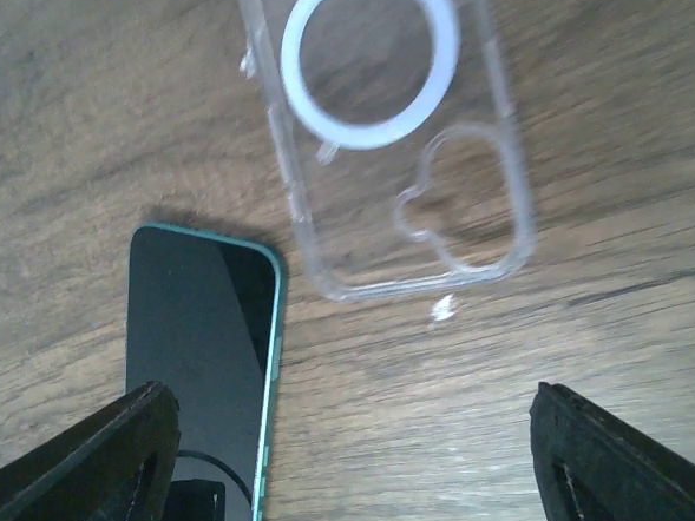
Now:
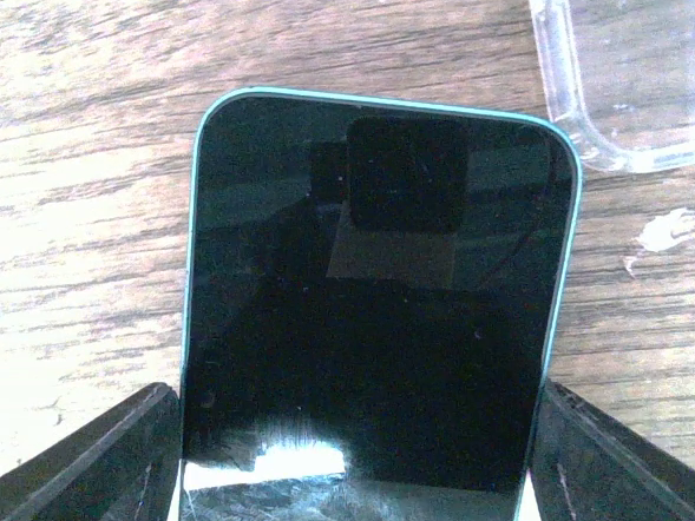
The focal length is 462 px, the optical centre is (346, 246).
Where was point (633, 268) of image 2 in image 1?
[432, 330]
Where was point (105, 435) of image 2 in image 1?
on the gripper
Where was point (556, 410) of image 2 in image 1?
on the gripper
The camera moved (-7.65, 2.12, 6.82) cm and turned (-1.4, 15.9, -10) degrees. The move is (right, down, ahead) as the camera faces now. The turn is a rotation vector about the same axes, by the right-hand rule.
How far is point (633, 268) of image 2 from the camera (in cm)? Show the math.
Match in image 1: (432, 330)
Lens distortion: small
With the camera's turn undone = (432, 330) rotated by (1.4, -15.9, 10) degrees = (289, 320)
Disparity in x = 289 − 633 = -344 px
Pixels from centre = 289 − 346 = -57 px
Depth = (focal length × move right − pixels from centre × move ahead) / disparity = (462 × (-7.65) − (-57) × 6.82) / (-344) = (-3534.3 − (-388.74)) / (-344) = -3145.56 / (-344) = 9.1 cm
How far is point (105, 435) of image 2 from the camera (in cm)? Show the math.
Match in image 1: it moves with the camera, so can't triangulate
Depth ≈ 6.7 cm
